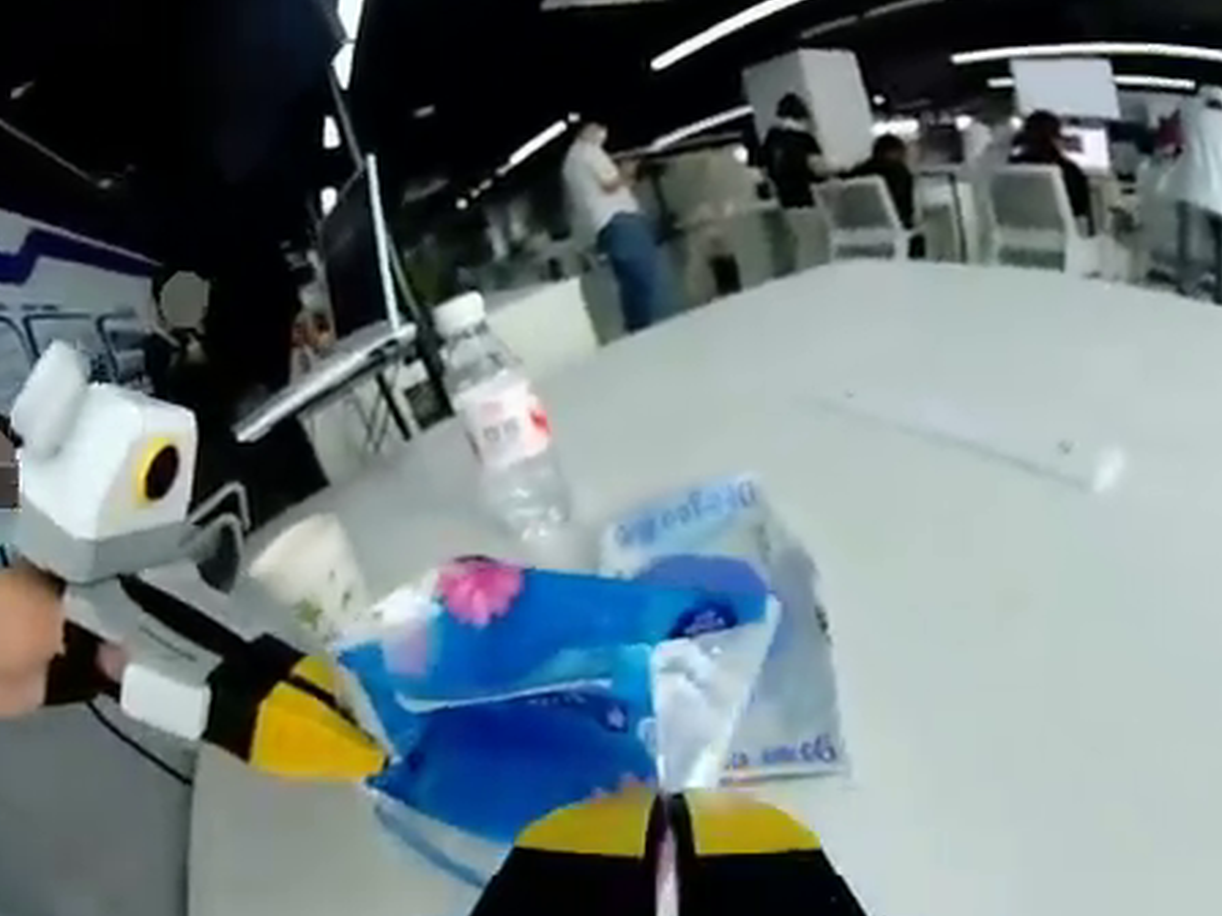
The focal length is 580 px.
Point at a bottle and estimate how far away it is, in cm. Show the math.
Pixel: (498, 408)
Edges: (466, 429), (541, 403)
Apparent span = √((541 − 466)² + (429 − 403)²) = 79 px
Physical span ≈ 5.3 cm
Distance = focal length × physical span / apparent span = 580 × 5.3 / 79 = 38.9 cm
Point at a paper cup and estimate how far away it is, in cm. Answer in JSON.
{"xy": [310, 572], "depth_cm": 32.3}
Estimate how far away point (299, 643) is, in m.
0.387
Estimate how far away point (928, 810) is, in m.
0.172
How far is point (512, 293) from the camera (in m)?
2.327
